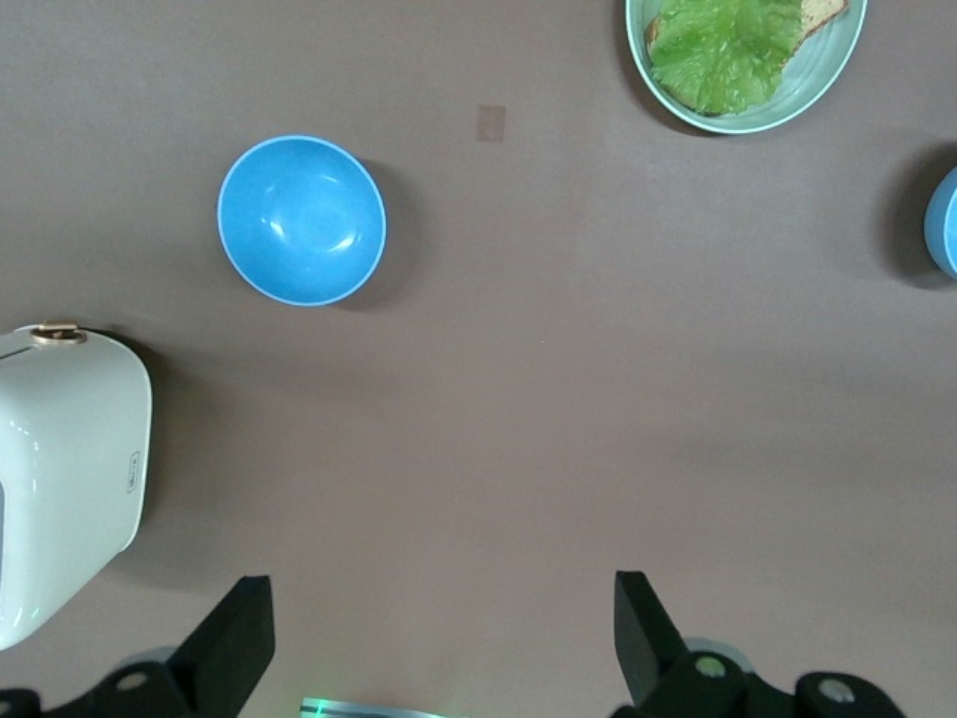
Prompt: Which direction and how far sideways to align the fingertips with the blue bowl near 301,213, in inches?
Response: 5.9 inches to the left or so.

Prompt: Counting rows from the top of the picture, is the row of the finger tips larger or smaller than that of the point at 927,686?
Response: The row number is smaller for the finger tips.

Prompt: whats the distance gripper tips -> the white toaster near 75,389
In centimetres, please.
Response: Roughly 42.8 centimetres.

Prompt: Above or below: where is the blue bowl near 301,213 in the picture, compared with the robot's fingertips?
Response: In the picture, the blue bowl near 301,213 is above the robot's fingertips.

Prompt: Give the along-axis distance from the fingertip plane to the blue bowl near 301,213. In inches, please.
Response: Around 14.3 inches to go.

